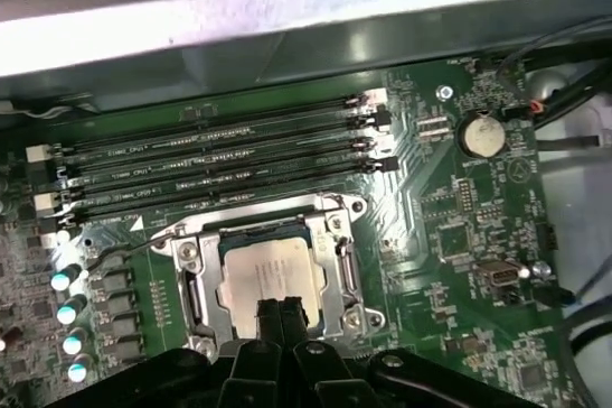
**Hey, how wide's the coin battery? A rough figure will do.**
22 mm

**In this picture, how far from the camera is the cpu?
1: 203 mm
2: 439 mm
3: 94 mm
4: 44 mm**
1

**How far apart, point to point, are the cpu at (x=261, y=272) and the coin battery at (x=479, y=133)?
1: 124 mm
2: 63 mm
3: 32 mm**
1

